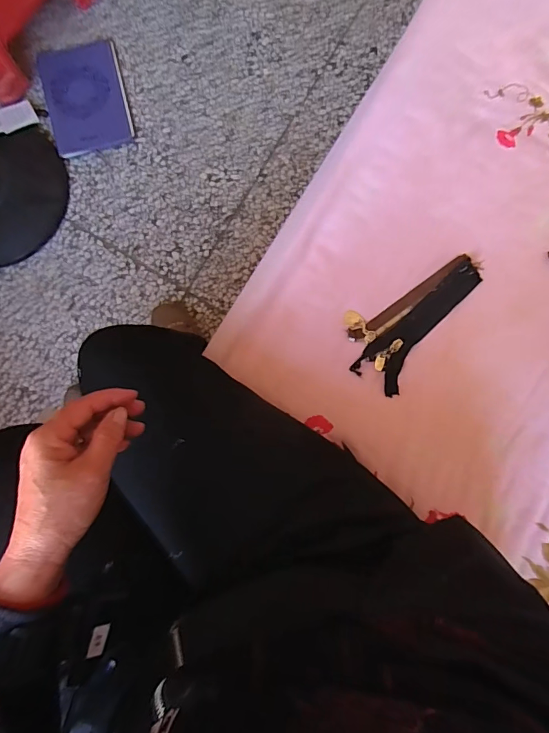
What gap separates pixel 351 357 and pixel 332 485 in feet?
0.547

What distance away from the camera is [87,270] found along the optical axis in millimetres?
1000

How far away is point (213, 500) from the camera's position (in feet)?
1.400

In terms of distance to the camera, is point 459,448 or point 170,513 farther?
point 459,448

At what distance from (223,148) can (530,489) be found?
92.7 centimetres

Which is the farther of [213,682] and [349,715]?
[213,682]

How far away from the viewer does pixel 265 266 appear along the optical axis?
0.540 metres

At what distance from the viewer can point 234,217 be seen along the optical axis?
3.283 feet

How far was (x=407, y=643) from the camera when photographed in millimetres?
271

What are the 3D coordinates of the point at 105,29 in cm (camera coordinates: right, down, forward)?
(-41.0, -81.9, 105.0)

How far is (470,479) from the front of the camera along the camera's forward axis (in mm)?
489

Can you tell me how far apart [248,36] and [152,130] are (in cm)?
31.8

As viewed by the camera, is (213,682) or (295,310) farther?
(295,310)

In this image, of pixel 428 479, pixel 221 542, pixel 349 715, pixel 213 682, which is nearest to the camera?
pixel 349 715

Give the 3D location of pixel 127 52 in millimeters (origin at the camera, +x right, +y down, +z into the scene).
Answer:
(-354, -756, 1039)

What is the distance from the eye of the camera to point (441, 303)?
50.5 cm

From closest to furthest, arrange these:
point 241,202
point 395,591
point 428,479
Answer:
point 395,591, point 428,479, point 241,202

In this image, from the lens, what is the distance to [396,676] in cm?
23.3

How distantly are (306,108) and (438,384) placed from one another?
810 mm

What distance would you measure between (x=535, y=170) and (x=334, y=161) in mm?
236

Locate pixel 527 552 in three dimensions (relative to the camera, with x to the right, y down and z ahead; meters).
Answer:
(0.275, 0.202, 0.470)

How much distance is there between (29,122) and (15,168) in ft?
0.399

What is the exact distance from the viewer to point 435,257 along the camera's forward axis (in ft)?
1.690
